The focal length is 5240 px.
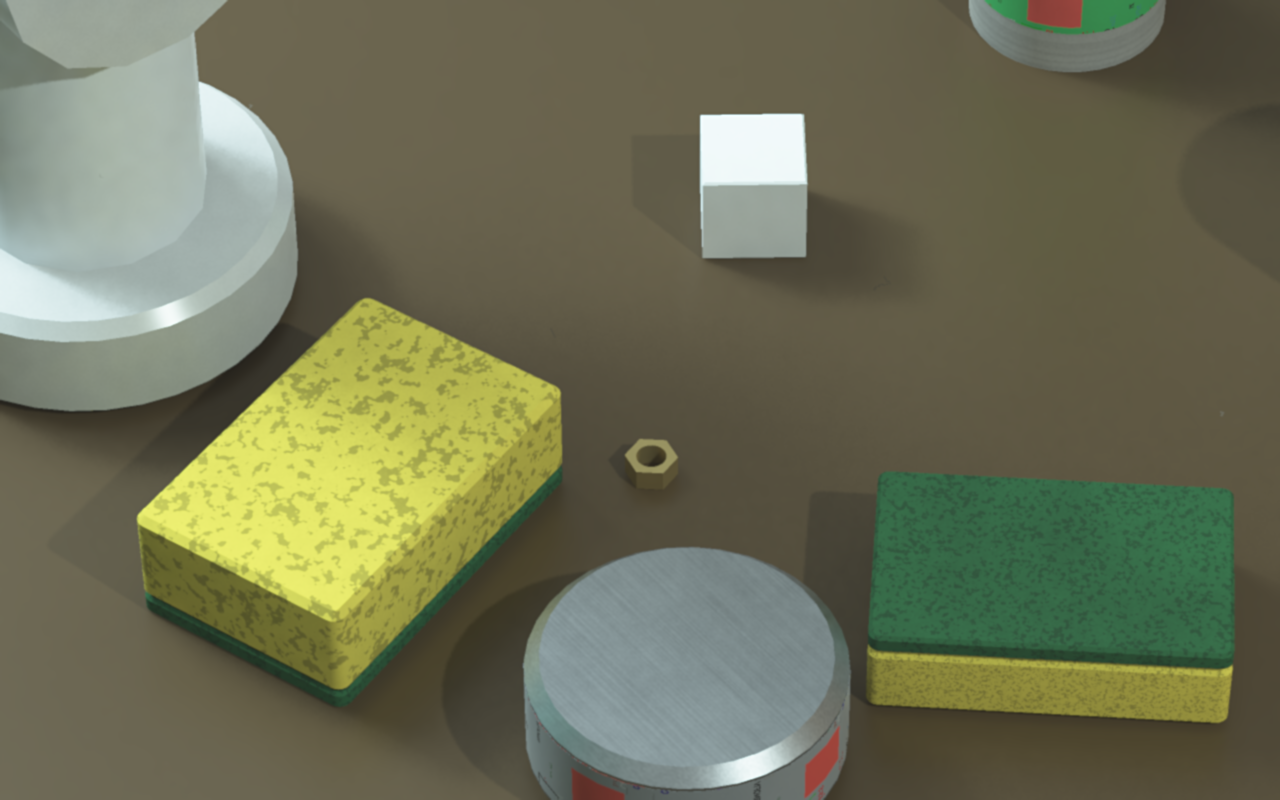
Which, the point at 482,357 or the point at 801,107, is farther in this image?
the point at 801,107

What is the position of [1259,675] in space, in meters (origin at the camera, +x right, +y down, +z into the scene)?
(0.166, 0.074, 1.401)

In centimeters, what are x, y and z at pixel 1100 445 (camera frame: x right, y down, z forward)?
(12.9, 1.3, 146.3)

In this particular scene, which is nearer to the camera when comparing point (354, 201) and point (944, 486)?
point (944, 486)

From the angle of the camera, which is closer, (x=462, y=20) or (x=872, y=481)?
(x=872, y=481)

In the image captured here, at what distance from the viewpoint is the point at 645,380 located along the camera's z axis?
1.48 meters

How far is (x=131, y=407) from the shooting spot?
147.6cm

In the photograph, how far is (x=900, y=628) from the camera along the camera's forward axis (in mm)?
1376

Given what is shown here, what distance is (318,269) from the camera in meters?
1.52

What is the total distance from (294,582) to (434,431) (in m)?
0.07

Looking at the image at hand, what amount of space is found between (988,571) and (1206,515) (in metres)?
0.06

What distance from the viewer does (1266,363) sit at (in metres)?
1.49

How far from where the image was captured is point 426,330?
1445 millimetres

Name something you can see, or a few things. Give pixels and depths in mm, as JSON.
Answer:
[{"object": "nut", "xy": [647, 455], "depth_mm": 1457}, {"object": "sponge", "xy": [351, 500], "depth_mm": 1399}]

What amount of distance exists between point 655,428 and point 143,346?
0.14 meters

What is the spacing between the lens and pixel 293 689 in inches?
55.12

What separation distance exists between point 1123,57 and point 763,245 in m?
0.14

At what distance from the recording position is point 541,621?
1372mm
